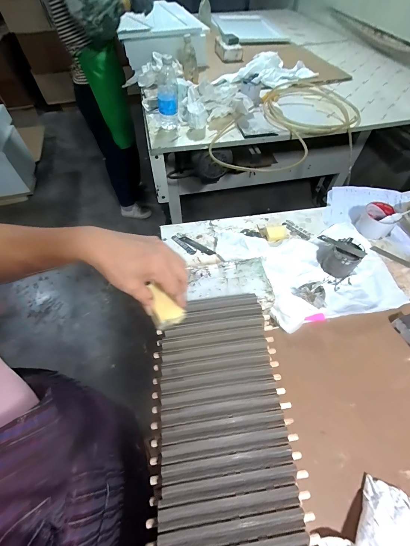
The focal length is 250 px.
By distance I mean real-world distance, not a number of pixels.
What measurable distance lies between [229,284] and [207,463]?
0.257 m

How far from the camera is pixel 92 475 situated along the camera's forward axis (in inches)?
12.04

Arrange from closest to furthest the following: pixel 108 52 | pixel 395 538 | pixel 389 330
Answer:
pixel 395 538
pixel 389 330
pixel 108 52

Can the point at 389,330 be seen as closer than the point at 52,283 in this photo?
Yes

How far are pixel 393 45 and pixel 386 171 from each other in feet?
2.239

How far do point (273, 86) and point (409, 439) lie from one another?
52.39 inches

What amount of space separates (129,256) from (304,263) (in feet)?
1.449

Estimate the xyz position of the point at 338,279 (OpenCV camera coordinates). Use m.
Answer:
(0.305, 0.015, 0.567)

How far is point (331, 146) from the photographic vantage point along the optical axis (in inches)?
53.78

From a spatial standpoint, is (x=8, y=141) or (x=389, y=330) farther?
(x=8, y=141)

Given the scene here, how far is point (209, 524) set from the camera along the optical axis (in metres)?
0.258

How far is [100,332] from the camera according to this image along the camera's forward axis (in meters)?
1.482

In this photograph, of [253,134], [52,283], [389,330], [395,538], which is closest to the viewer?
[395,538]

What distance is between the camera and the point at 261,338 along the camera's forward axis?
369mm

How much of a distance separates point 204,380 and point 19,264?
279mm

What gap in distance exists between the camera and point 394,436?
38.7 cm

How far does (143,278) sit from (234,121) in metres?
0.917

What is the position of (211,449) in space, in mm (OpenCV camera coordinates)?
(8, 211, 295)

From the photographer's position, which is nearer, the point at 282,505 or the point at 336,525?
the point at 282,505

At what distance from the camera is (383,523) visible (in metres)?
0.310

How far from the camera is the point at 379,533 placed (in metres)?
0.303

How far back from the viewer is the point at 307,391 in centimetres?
42.9

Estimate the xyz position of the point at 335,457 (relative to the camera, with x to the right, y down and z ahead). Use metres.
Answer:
(0.196, 0.276, 0.370)
